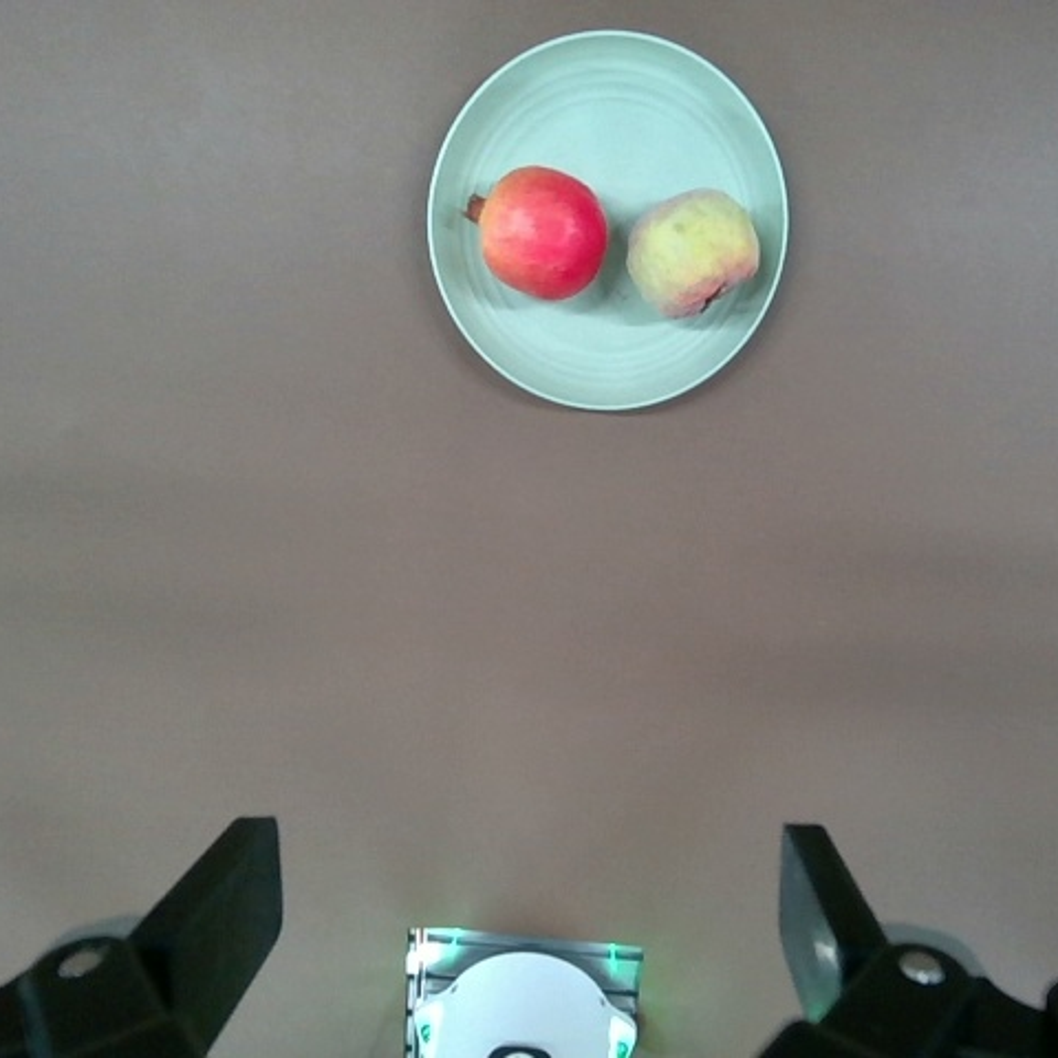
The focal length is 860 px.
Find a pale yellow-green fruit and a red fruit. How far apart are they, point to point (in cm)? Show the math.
Pale yellow-green fruit: at (693, 247), depth ~ 49.0 cm
Red fruit: at (541, 219), depth ~ 48.5 cm
Offset in the image plane ~ 8.8 cm
Depth offset = 49.0 - 48.5 = 0.5 cm
Straight-line distance = sqrt(offset in the image plane**2 + depth offset**2) = sqrt(8.8**2 + 0.5**2) = 8.8 cm
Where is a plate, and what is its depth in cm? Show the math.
Location: (620, 109)
Edges: (428, 220), (785, 220)
Size in the image = 785 - 428 = 357 px
Actual size ~ 22.7 cm
Distance from the camera = focal length * actual size / size in the image = 860 * 22.7 / 357 = 54.7 cm
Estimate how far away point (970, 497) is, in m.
0.593
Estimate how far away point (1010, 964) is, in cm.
68.7
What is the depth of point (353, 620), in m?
0.627
